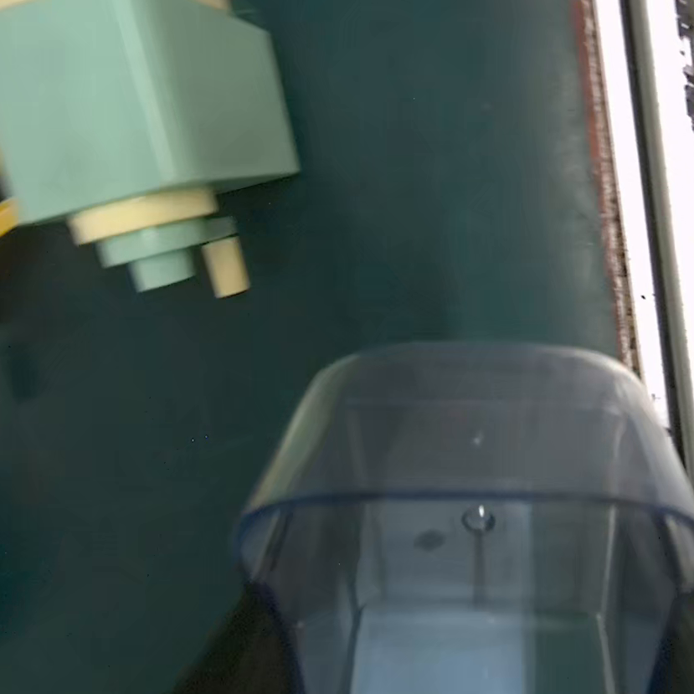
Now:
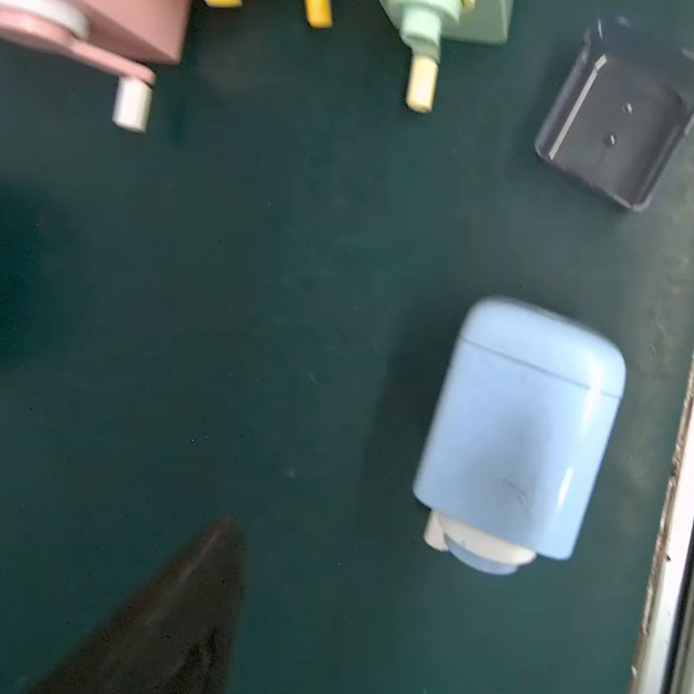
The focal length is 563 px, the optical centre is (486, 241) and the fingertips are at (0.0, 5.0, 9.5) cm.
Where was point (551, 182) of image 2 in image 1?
[419, 303]
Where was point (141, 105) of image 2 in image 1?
out of view
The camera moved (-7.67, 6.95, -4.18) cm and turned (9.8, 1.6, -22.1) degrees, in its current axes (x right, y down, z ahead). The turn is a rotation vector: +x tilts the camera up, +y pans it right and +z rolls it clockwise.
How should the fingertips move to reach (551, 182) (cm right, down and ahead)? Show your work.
In image 1: (419, 303)
Lens distortion: small
Without the rotation = (419, 303) rotated by (-9.8, -1.6, 22.1) degrees = (363, 367)
Parallax in x = 363 - 551 = -188 px
Pixels from centre = 363 - 486 = -123 px
Depth = (focal length * move right - pixels from centre * move ahead) / parallax = (563 * (-7.67) - (-123) * (-4.18)) / (-188) = (-4318.21 - 514.14) / (-188) = -4832.35 / (-188) = 25.7 cm
Right of the camera ~ 2.9 cm
Down from the camera ~ -2.5 cm
From the fingertips = (right, down, depth) - fingertips = (2.9, -2.5, 25.7) - (0.0, 5.0, 9.5) = (2.9, -7.5, 16.2) cm
Is that point where the fingertips would close? no
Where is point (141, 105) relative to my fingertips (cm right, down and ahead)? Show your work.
In image 1: out of view, so can't triangulate
Depth ~ 25.5 cm
Right of the camera ~ -15.6 cm
Down from the camera ~ -5.8 cm
From the fingertips = (right, down, depth) - fingertips = (-15.6, -5.8, 25.5) - (0.0, 5.0, 9.5) = (-15.6, -10.8, 16.0) cm
Is that point where the fingertips would close? no
